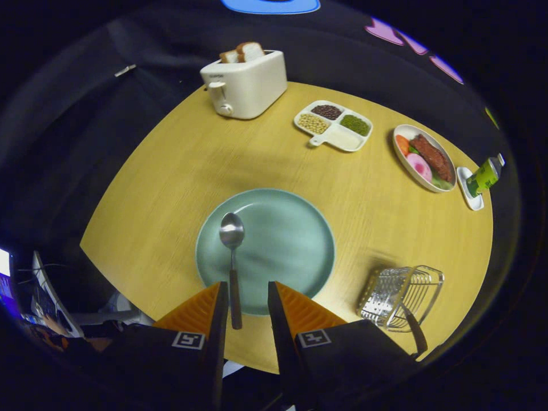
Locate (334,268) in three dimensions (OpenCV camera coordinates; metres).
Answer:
(0.095, 0.107, 0.261)

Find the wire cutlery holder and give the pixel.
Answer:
[401,297]

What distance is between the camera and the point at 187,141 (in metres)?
0.399

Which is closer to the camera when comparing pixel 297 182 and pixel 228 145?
pixel 297 182

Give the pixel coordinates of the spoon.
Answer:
(232,257)

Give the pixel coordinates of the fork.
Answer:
(415, 331)

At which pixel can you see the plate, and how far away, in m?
(289, 240), 0.279 m

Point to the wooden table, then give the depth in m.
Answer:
(152, 188), 0.344 m

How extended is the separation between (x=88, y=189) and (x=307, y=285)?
84.5cm

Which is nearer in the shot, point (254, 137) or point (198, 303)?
point (198, 303)

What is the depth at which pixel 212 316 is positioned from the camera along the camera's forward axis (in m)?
0.086

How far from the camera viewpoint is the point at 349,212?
299 millimetres

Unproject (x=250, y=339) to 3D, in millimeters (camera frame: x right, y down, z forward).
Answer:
(-27, 239, 217)

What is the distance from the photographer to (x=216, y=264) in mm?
261

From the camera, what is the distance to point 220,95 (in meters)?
0.330

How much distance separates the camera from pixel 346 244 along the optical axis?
0.907 feet

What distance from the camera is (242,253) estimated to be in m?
0.274

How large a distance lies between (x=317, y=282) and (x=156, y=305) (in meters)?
0.281

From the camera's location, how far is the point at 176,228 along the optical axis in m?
0.302

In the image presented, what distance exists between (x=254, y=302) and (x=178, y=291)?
0.134 metres

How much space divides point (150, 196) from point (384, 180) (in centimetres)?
48.0

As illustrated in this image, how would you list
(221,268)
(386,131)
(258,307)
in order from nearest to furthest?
(258,307)
(221,268)
(386,131)
